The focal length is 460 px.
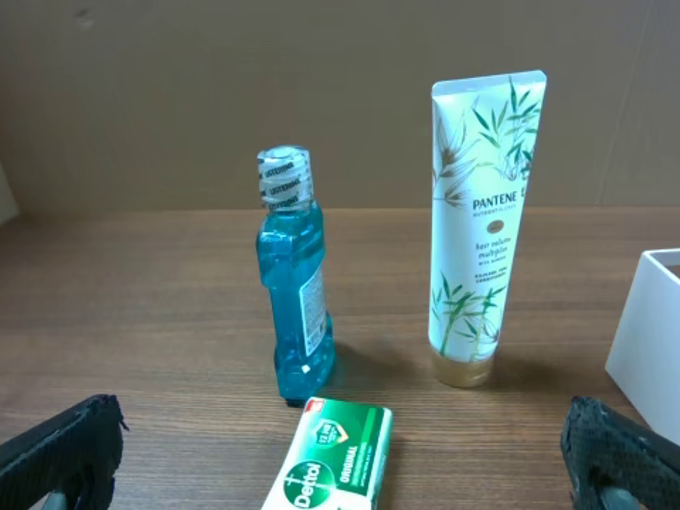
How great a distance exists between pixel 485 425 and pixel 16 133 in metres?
0.69

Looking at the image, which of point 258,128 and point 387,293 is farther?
point 258,128

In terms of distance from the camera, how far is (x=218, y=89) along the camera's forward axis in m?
0.58

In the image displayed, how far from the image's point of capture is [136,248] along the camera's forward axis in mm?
591

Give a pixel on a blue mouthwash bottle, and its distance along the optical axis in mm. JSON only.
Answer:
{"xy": [292, 276], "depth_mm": 278}

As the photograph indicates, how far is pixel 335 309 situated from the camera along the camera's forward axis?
0.44 metres

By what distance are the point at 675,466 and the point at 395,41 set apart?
0.54 m

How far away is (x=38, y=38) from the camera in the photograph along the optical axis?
568 mm

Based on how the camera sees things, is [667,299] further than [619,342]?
No

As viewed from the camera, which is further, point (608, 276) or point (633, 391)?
point (608, 276)

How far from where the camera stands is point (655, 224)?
557mm

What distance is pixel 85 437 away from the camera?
0.08 m

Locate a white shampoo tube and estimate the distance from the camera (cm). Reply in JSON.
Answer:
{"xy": [479, 225], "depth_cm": 27.8}

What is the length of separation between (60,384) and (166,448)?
128 mm

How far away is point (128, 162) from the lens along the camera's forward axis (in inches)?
25.00

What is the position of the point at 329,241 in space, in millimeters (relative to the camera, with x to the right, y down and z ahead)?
(-13, -17, 573)

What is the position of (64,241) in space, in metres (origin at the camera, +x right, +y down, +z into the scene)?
(-0.374, -0.018, 0.624)

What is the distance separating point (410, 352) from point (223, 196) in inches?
15.04

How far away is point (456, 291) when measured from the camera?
0.30m

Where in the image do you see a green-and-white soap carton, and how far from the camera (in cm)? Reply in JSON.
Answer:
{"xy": [333, 458], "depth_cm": 26.0}
